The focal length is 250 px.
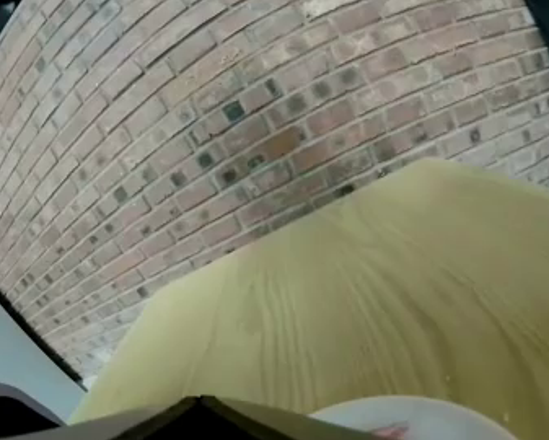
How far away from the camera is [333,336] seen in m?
0.181

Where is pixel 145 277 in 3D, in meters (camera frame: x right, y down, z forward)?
(-0.415, 0.180, 0.707)

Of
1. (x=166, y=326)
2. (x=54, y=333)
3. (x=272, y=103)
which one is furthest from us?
(x=54, y=333)

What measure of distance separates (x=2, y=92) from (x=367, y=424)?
112.1 centimetres

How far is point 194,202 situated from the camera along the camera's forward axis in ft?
2.099

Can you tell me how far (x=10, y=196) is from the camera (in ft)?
1.903

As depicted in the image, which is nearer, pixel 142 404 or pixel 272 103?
pixel 142 404

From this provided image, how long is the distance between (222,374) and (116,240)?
65.7 cm

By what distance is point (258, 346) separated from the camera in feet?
0.668

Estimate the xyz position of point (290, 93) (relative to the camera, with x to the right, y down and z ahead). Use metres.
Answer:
(0.047, -0.289, 0.573)

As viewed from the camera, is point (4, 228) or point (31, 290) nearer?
point (4, 228)

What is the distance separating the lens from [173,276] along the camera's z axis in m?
0.707

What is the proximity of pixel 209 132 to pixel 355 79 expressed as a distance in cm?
36.2

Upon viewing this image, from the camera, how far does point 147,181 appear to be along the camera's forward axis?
61.4cm

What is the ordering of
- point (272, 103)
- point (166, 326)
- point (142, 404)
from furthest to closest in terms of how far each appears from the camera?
point (272, 103) → point (166, 326) → point (142, 404)

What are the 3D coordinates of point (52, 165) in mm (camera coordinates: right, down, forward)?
(-658, -212, 570)

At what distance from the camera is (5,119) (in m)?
0.501

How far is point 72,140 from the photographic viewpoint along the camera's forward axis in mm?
558

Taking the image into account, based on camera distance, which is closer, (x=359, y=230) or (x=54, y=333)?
(x=359, y=230)

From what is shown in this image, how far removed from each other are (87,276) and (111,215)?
29.1cm

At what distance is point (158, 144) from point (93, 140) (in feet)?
0.660

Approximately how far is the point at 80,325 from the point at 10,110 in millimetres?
908

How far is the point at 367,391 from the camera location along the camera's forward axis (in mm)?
127
